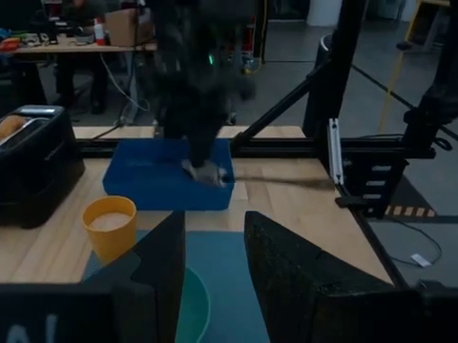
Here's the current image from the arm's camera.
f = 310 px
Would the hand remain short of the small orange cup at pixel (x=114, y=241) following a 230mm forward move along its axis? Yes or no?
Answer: Yes.
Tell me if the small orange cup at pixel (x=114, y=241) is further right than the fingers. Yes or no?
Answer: No.
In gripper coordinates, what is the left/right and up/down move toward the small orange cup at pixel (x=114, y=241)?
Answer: Left by 123mm / down by 188mm.
